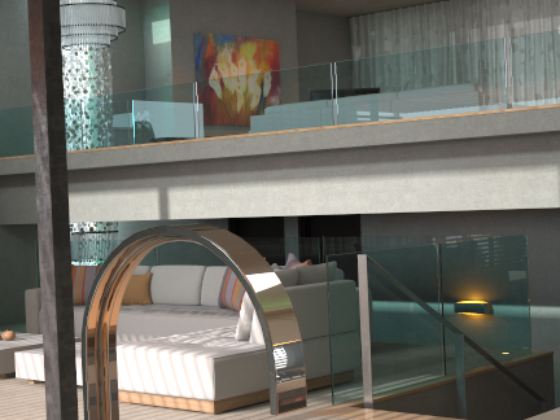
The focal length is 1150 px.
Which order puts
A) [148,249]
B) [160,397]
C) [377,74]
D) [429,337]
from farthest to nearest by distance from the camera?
1. [377,74]
2. [429,337]
3. [160,397]
4. [148,249]

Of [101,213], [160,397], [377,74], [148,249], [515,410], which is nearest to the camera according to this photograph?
[148,249]

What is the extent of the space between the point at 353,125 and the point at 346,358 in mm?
2708

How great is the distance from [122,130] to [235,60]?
14.5 ft

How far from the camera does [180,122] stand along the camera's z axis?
11315 mm

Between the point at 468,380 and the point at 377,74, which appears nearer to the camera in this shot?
the point at 468,380

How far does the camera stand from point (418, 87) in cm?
957

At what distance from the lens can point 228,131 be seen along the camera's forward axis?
1092 cm

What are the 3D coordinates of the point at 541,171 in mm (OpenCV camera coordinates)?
(2008, -295, 8985)

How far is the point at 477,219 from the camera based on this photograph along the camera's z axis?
443 inches

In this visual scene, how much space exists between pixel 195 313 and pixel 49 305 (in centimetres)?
390

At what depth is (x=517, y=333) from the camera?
9.43m

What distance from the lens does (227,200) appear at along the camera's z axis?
1107 centimetres

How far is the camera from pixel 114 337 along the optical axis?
1.13m

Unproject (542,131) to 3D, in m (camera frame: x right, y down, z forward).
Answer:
(1.94, -0.58, 8.65)

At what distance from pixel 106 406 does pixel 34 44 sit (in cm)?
515

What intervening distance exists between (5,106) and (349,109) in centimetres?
528

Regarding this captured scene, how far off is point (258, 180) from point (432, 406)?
132 inches

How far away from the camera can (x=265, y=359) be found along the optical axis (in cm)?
760

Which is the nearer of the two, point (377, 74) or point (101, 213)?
point (377, 74)

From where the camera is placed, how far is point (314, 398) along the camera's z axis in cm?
778

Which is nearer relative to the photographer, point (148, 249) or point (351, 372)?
point (148, 249)

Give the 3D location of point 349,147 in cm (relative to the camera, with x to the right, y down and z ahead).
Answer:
(58, -53, 977)
